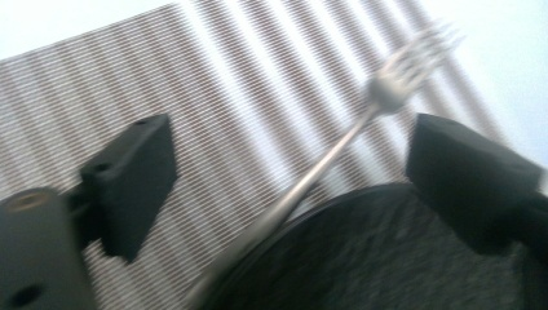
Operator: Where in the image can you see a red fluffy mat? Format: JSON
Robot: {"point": null}
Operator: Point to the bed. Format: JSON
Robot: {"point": null}
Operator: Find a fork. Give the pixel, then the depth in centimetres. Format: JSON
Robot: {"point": [336, 149], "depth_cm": 14.0}
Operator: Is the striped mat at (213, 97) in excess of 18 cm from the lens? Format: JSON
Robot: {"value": false}
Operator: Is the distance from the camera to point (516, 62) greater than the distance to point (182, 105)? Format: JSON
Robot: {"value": true}
